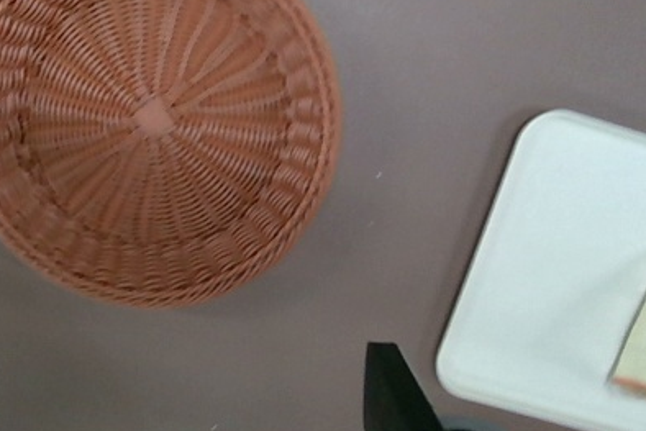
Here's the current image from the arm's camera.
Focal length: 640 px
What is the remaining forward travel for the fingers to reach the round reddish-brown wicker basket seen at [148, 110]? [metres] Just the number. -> 0.367
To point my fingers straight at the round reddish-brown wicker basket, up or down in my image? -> up
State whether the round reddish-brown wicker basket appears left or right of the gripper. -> left
